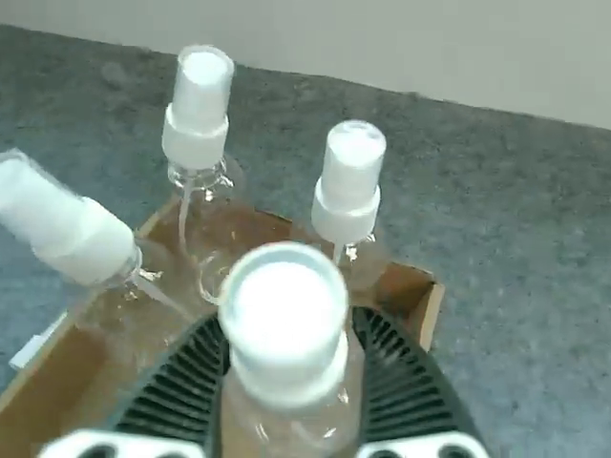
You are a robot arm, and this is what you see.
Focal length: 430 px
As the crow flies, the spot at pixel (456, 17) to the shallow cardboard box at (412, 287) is 207 millimeters.
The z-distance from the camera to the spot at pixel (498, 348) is 235 millimeters.
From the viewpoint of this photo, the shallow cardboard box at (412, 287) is 223 millimeters away.
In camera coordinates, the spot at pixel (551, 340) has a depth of 240 millimeters.
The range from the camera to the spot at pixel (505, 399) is 220 millimeters.
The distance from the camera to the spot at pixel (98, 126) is 326 millimeters.
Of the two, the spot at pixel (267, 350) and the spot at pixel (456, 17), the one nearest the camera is the spot at pixel (267, 350).
